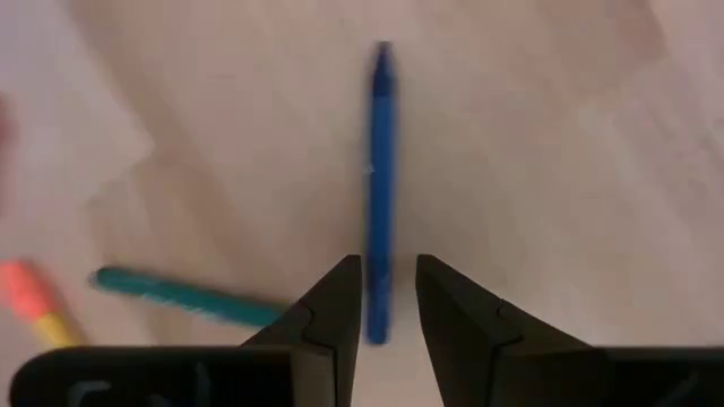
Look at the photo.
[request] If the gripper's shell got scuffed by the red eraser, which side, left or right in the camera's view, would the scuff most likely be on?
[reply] left
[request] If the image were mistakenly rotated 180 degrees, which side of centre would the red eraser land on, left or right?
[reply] right
